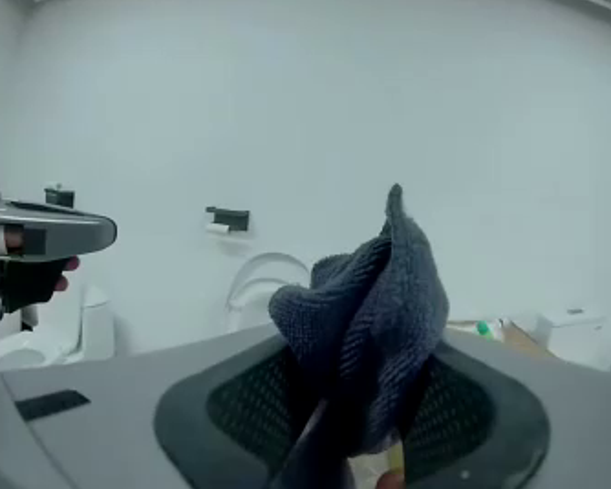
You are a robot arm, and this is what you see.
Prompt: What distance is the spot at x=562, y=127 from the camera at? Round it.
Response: 37 inches or so.

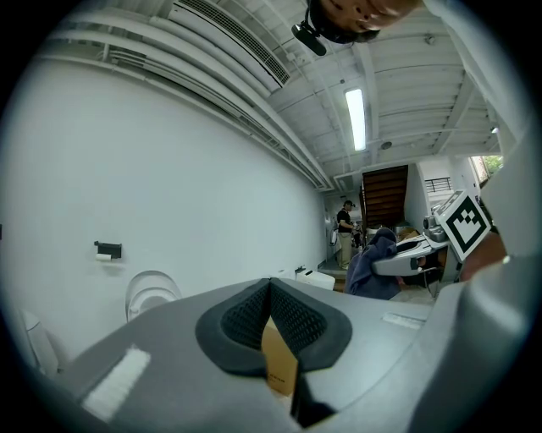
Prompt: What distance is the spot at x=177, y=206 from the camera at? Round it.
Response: 34 inches or so.

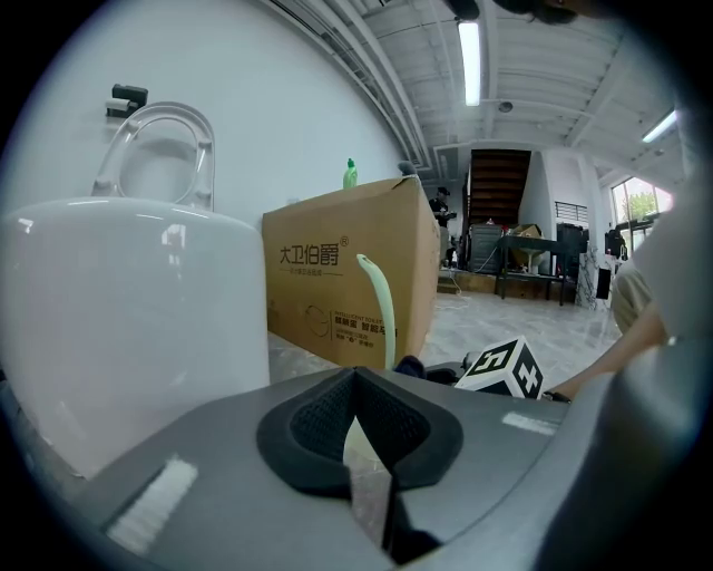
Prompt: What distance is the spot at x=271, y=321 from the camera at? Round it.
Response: 34 inches or so.

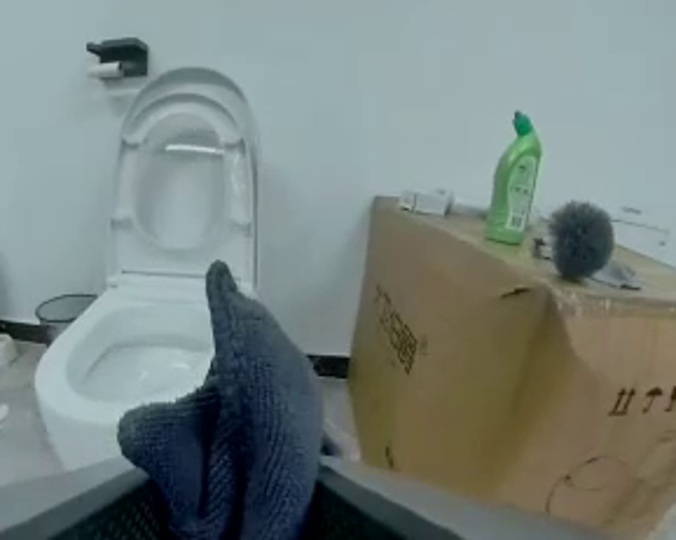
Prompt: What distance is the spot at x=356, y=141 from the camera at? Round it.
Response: 41 inches or so.

